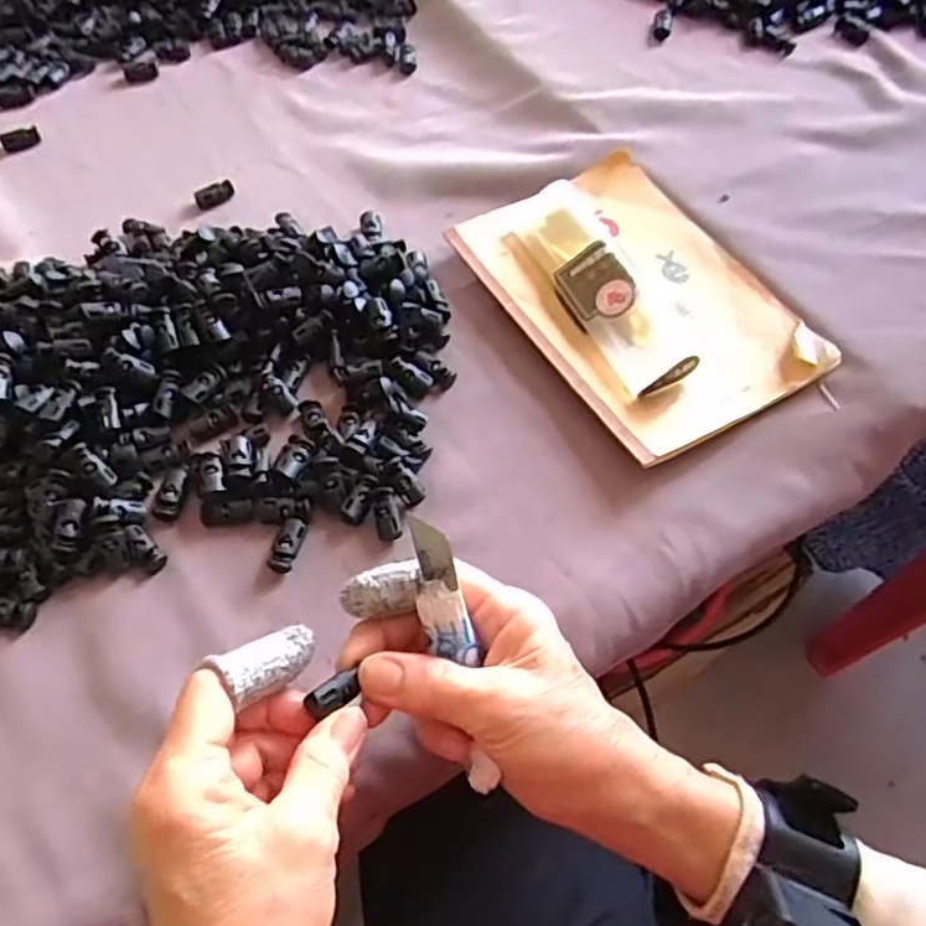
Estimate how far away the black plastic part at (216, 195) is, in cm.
50.4
